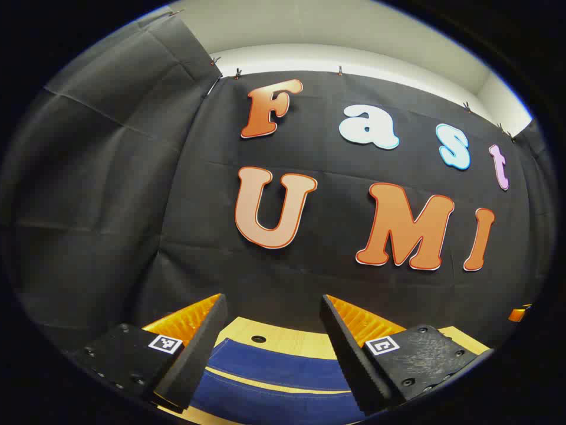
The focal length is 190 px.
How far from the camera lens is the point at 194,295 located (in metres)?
0.730

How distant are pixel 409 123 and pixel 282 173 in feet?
1.935

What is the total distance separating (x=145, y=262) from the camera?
2.228 feet

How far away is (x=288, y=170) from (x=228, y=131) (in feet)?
1.218

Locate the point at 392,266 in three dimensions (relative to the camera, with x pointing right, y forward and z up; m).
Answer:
(0.389, 0.557, -0.211)

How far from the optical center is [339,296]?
0.616 meters

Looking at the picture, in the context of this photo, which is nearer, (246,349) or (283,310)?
(246,349)

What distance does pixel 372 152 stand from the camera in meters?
0.594

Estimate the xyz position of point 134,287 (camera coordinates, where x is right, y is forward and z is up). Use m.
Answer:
(-0.697, 0.618, -0.399)

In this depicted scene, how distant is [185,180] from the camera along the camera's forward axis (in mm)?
762

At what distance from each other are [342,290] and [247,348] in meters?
0.420

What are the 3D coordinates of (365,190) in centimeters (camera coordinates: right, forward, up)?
(28.0, 59.0, 8.5)

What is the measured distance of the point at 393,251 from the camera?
557mm

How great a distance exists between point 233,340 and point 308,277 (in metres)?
0.403

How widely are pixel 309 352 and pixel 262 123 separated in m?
1.045

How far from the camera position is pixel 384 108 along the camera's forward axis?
0.588m

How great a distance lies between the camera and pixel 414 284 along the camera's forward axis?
53.0 centimetres

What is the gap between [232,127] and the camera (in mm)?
758

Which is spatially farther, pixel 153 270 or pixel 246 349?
pixel 153 270

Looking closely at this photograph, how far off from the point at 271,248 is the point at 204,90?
989 millimetres

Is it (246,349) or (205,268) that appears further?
(205,268)
